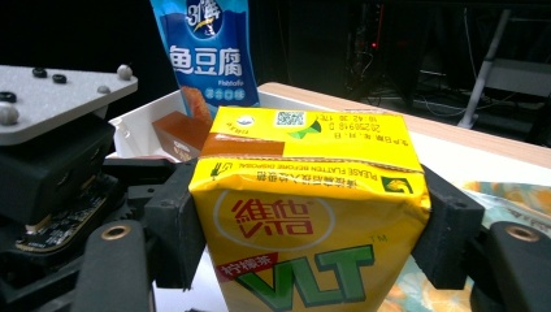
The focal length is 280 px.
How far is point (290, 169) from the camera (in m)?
0.065
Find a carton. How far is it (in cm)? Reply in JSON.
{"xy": [312, 195], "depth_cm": 6.5}
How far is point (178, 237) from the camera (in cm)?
6.4
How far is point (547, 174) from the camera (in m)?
0.358
